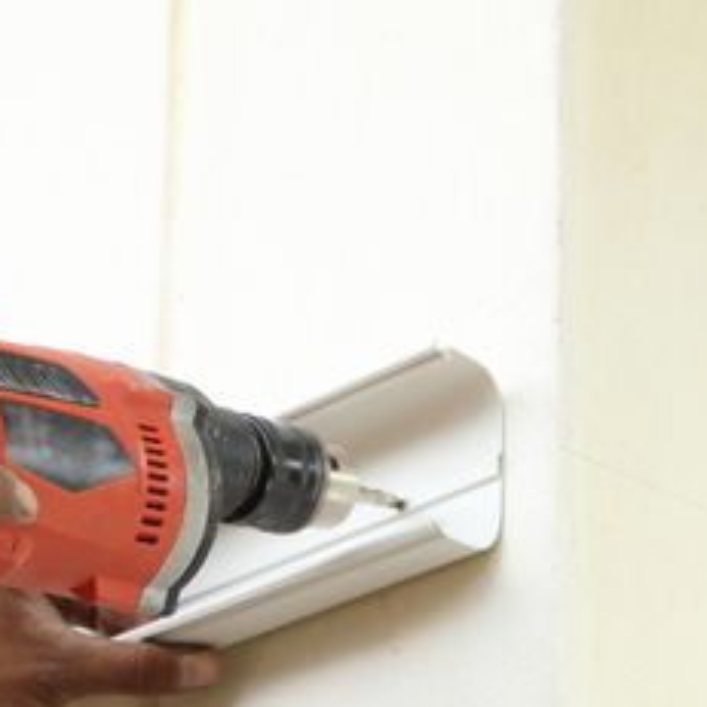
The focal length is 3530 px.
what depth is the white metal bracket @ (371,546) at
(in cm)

The white metal bracket @ (371,546) sits about 149.9 cm away.

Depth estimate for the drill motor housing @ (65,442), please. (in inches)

It's 58.1 in away.

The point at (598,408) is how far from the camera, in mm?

Its depth is about 1488 mm.

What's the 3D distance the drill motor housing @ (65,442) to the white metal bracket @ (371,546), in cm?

Approximately 13.8 cm.

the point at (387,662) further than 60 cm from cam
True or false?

True.

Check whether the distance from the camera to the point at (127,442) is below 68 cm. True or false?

False.

